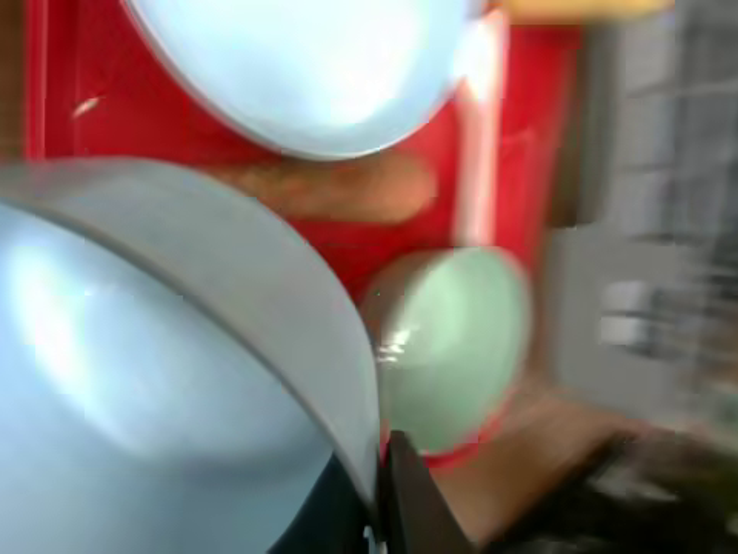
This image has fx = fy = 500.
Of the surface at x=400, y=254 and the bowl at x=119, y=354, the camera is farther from the surface at x=400, y=254.
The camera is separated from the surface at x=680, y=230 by 13.7 inches.
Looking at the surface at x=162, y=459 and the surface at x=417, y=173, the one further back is the surface at x=417, y=173.
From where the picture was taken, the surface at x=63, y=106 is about 6.8 inches away.
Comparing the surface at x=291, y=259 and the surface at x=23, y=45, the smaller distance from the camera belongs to the surface at x=291, y=259.
